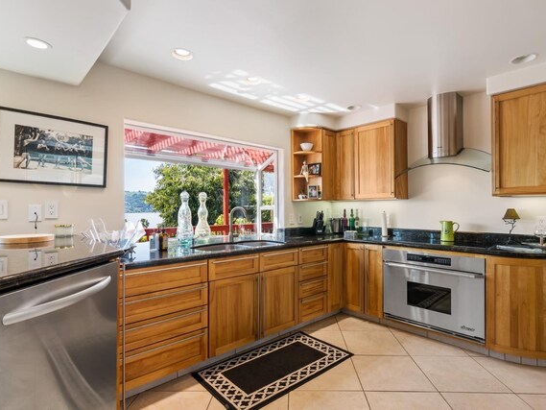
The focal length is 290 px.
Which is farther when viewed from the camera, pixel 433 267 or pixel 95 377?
pixel 433 267

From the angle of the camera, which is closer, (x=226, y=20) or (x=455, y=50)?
(x=226, y=20)

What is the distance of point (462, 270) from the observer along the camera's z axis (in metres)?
2.42

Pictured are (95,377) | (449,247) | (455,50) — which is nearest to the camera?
(95,377)

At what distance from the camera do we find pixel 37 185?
2026mm

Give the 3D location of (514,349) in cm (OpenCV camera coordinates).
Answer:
(190, 114, 216)

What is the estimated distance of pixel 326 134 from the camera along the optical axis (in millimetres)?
3697

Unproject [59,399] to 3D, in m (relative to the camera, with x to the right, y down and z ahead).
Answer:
(-0.78, 0.72, 1.09)

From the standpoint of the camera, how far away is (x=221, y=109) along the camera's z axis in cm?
304

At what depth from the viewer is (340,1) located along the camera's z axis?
5.19ft

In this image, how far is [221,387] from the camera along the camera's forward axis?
1985 mm

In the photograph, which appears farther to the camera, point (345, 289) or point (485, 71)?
point (345, 289)

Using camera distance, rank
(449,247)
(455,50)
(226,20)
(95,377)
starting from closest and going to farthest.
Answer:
1. (95,377)
2. (226,20)
3. (455,50)
4. (449,247)

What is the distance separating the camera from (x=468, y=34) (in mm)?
1870

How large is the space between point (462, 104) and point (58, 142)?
369 centimetres

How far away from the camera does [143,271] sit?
6.16 ft

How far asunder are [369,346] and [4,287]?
256 centimetres

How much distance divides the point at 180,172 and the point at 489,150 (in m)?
3.18

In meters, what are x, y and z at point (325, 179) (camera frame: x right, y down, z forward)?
(0.69, -0.34, 3.66)

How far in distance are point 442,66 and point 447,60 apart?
0.10m

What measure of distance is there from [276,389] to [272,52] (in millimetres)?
2399

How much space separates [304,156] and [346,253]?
1.42 metres

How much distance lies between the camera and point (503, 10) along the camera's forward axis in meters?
1.63
